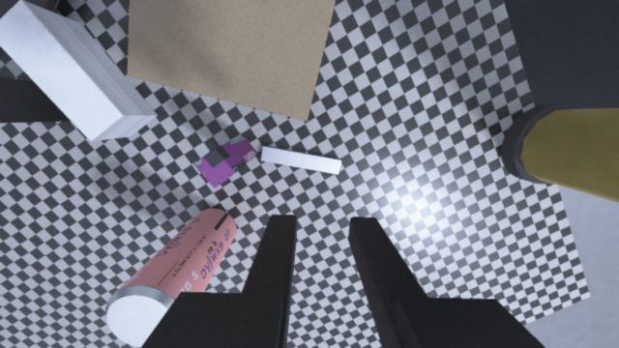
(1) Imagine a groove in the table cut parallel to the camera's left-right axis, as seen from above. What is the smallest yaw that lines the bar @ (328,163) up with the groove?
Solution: 11 deg.
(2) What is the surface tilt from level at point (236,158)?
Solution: 90 deg.
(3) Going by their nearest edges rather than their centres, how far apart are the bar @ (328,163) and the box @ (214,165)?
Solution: 0.005m.
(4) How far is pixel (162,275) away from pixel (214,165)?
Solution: 0.087m.
